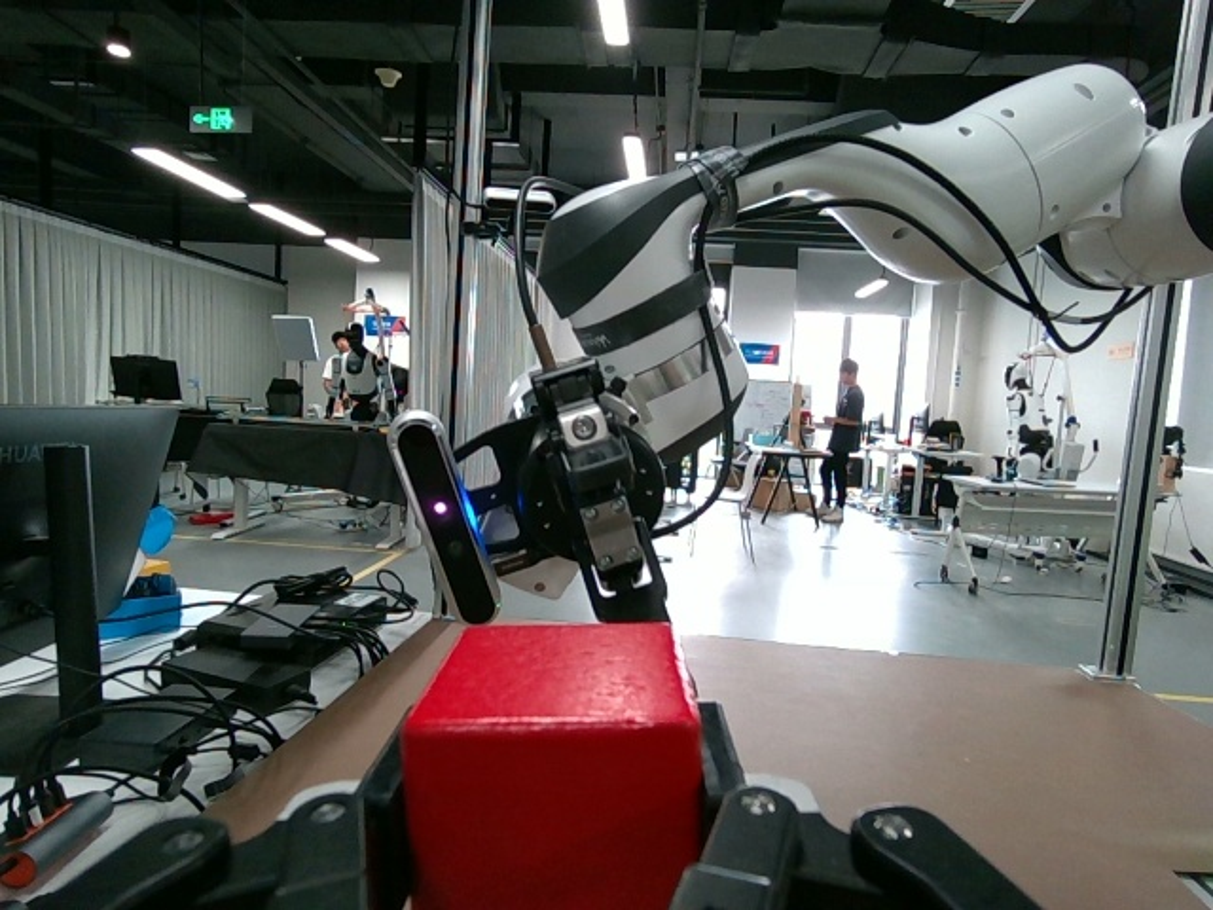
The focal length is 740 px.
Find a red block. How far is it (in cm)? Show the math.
Location: (554, 768)
Edge pixels: (404, 766), (700, 766)
Size in pixels = 700 - 404 = 296 px
Physical size ≈ 4.9 cm
Depth = focal length × physical size / size in pixels = 740 × 4.9 / 296 = 12.3 cm
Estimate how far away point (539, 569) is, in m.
0.389
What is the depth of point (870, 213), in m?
0.482
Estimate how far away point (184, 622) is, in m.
1.249
